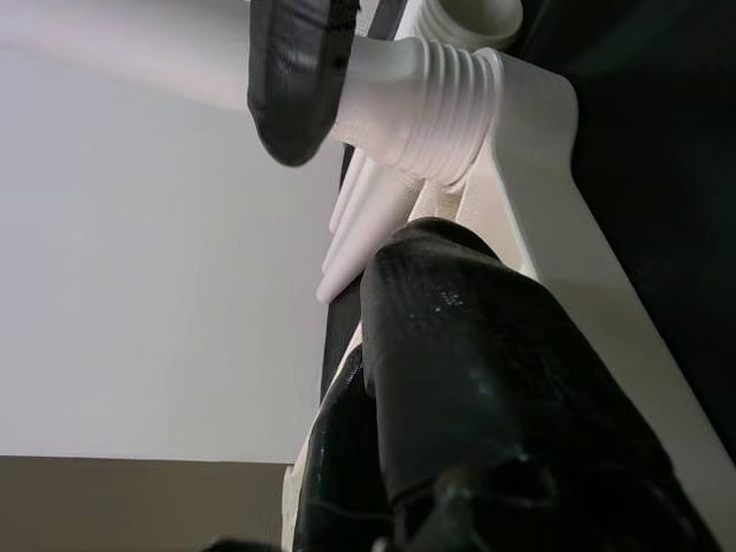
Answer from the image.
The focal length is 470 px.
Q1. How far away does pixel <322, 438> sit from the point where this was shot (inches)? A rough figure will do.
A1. 3

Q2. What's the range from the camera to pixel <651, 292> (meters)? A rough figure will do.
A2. 0.13

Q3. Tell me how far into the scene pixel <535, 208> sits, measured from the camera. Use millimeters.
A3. 148

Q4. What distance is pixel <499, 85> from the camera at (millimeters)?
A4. 159

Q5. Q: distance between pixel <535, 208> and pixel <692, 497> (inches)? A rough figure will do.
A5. 3

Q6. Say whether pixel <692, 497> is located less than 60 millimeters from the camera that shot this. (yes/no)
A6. no

